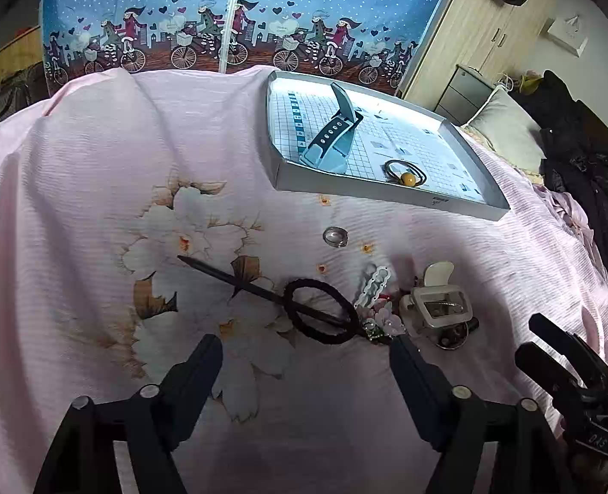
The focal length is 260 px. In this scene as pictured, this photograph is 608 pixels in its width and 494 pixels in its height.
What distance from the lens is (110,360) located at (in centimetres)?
10.6

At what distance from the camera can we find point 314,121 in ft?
1.07

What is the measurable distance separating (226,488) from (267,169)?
0.25 m

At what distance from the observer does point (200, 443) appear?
98mm

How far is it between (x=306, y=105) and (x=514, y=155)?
0.78 meters

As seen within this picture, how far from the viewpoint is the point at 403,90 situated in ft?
3.52

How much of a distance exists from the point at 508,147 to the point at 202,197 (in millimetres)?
960

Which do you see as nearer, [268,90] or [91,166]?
[91,166]

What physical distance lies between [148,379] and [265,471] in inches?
3.19

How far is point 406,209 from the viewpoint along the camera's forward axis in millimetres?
279

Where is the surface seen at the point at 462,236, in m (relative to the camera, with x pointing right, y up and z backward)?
(0.196, 0.017, -0.284)

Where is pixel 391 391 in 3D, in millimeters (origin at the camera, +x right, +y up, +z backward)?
(58, -93, -146)

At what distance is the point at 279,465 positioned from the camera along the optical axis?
0.329 ft

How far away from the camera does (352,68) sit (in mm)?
881

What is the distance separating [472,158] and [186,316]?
19.36 inches

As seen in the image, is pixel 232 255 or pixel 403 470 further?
pixel 232 255

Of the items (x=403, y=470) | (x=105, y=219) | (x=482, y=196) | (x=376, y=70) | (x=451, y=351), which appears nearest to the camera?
(x=403, y=470)

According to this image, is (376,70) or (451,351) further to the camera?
(376,70)

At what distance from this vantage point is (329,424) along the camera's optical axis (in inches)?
4.88

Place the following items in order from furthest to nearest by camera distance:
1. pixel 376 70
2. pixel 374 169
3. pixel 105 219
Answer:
pixel 376 70 → pixel 374 169 → pixel 105 219

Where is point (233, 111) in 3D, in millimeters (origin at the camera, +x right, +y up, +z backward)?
(-87, 172, -294)

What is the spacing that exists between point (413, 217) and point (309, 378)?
0.21 meters

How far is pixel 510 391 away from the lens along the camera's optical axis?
16.5 cm
